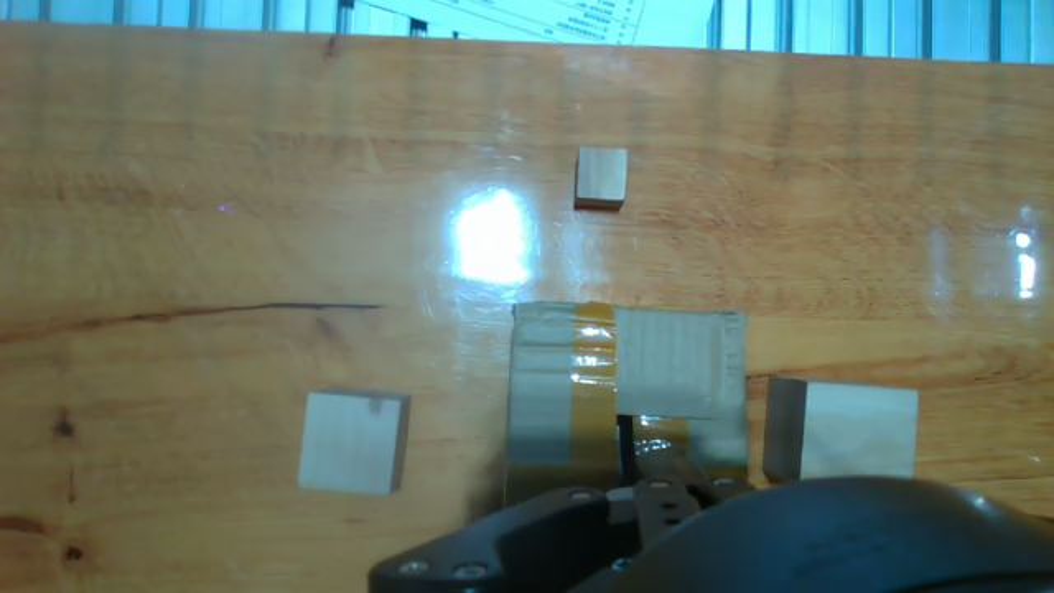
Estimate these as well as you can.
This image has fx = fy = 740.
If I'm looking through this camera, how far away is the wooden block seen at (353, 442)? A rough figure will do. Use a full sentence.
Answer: Measured from the camera, the wooden block seen at (353, 442) is 40 centimeters away.
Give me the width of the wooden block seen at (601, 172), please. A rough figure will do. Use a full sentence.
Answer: The estimated width of the wooden block seen at (601, 172) is 3 centimeters.
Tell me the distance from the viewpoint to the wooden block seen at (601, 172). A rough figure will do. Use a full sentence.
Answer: From the lens, the wooden block seen at (601, 172) is about 43 centimeters away.
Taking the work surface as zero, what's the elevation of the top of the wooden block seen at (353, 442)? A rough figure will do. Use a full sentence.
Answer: Measured up from the work surface, the highest point of the wooden block seen at (353, 442) is at 5 centimeters.
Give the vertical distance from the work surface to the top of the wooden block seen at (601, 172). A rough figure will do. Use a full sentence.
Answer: Measured up from the work surface, the highest point of the wooden block seen at (601, 172) is at 3 centimeters.
